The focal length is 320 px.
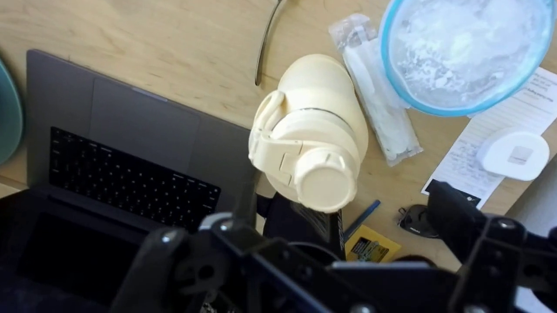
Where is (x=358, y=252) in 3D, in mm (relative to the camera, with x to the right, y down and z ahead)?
(133, 163, 544)

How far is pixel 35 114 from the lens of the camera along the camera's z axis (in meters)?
0.488

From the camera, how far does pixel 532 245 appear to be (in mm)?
112

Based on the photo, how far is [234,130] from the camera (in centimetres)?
46.4

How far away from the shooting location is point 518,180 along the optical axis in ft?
1.439

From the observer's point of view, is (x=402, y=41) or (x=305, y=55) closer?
(x=402, y=41)

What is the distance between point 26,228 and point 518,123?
2.484 ft

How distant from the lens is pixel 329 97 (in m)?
0.245

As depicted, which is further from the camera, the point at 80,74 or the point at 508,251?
the point at 80,74

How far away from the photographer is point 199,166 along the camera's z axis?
1.615 feet

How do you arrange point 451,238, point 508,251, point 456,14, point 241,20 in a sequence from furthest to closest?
point 241,20 > point 456,14 > point 451,238 > point 508,251

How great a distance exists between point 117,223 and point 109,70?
0.857 ft

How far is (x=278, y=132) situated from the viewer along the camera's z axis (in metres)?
0.221

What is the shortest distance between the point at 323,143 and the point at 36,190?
56.2cm

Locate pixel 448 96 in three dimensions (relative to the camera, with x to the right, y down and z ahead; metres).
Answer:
(0.183, -0.067, 0.349)

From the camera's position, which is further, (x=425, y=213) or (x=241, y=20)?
(x=425, y=213)

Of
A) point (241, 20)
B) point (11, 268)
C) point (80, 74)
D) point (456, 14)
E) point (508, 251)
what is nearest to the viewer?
point (508, 251)

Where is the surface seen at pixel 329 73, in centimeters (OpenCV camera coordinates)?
(4.9, -8.4, 32.0)

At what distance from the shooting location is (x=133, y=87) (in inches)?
18.02

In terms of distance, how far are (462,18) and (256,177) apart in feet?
1.086

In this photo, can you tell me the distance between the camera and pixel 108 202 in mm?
538

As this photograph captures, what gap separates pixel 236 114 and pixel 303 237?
0.213m

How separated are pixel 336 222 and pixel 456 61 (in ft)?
0.726
